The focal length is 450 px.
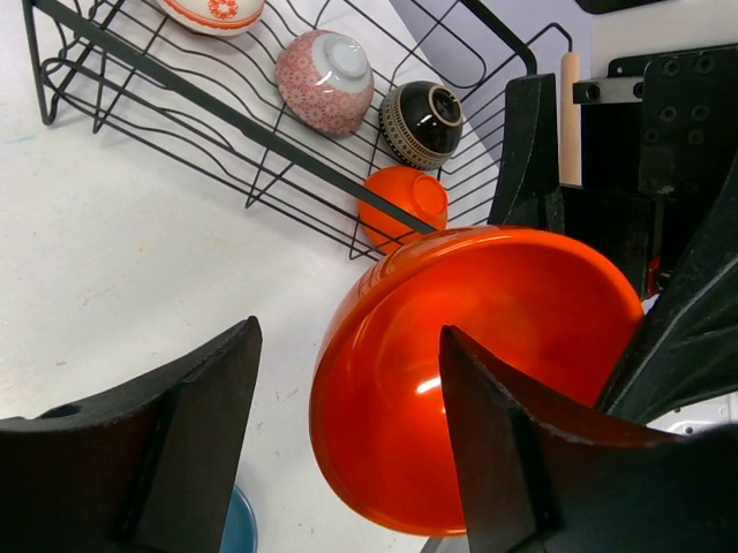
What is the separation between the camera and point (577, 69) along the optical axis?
19.55 inches

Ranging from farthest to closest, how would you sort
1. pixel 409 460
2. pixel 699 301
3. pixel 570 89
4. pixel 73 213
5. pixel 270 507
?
pixel 570 89, pixel 270 507, pixel 73 213, pixel 409 460, pixel 699 301

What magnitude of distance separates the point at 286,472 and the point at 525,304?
31.9 centimetres

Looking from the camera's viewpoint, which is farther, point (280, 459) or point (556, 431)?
point (280, 459)

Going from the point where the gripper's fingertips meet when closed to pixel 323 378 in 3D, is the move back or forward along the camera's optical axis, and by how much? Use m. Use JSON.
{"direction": "back", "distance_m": 0.021}

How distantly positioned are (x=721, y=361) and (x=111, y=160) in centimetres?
43.5

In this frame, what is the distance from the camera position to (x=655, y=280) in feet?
0.626

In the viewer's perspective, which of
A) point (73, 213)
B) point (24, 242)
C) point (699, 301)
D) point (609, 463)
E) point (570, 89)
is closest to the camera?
point (609, 463)

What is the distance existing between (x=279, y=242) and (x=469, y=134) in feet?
1.235

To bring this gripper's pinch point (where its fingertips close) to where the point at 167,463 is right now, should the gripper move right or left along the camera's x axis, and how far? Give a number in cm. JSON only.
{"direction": "left", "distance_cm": 3.1}

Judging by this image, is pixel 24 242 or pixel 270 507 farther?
pixel 270 507

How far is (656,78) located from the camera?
0.159 metres

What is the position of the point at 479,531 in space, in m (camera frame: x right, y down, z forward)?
(0.024, 0.055, 0.097)

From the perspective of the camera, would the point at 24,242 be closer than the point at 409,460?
No

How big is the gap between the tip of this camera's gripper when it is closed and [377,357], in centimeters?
2.7

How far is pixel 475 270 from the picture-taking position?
0.533 feet

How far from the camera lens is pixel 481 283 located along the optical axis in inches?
6.57

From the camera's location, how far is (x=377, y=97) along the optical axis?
57.1 centimetres

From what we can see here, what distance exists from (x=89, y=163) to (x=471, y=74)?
1.640ft

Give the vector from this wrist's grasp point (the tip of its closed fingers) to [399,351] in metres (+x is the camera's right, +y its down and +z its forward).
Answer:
(0.018, 0.011, 0.026)

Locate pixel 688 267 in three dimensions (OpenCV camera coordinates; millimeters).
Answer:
(95, -3, 132)

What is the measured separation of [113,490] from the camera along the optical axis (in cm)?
6.6

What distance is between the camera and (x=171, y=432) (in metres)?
0.084

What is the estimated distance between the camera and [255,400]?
406 mm

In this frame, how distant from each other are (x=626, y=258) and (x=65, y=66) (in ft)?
1.480

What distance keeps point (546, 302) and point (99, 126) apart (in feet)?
1.300

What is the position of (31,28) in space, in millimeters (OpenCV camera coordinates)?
(-204, -153, 272)
